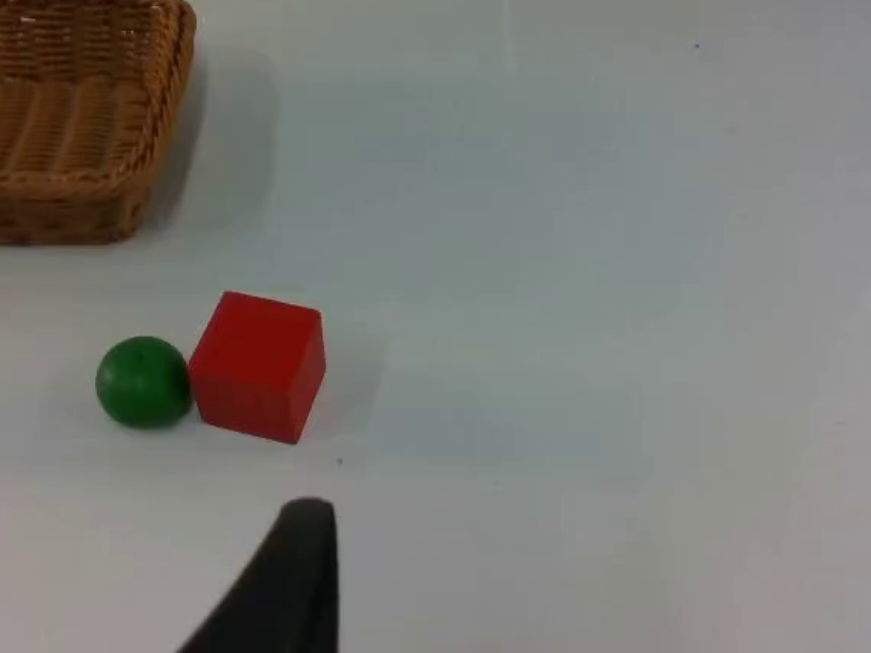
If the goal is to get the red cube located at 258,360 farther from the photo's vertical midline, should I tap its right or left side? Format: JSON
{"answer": "right"}

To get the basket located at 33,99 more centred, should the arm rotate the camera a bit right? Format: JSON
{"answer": "no"}

